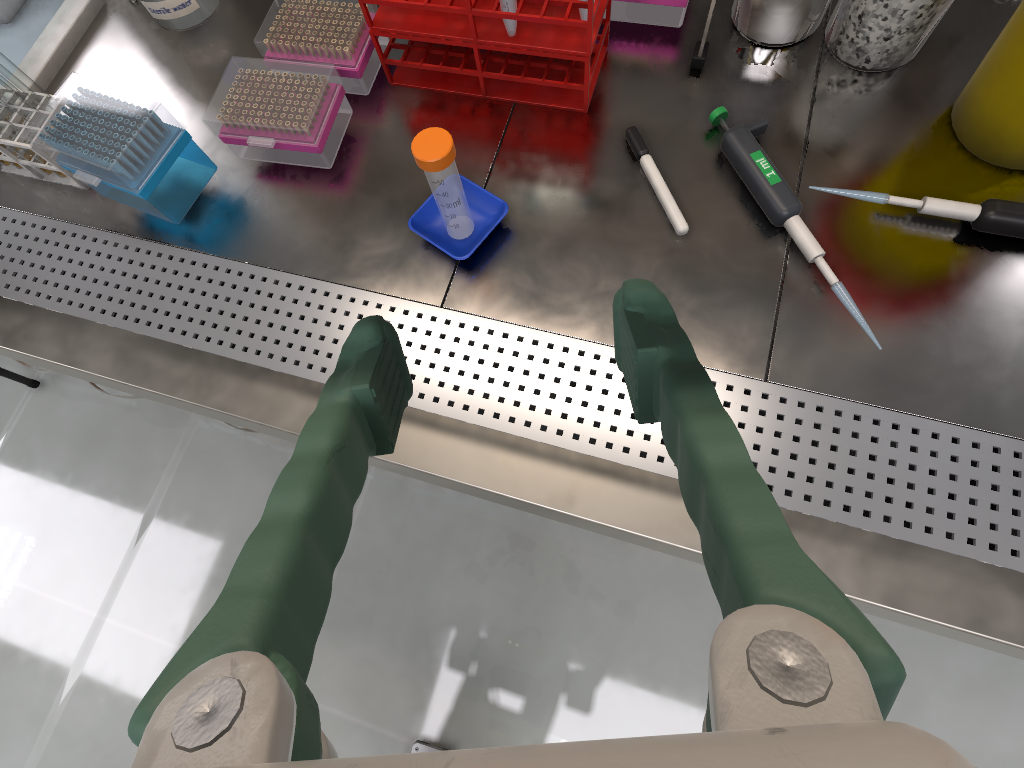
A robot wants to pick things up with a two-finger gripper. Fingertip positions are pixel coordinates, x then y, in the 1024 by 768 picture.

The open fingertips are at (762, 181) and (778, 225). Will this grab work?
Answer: No

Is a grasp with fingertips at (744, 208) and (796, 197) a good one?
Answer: Yes

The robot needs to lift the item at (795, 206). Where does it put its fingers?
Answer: [[742, 220], [810, 203]]

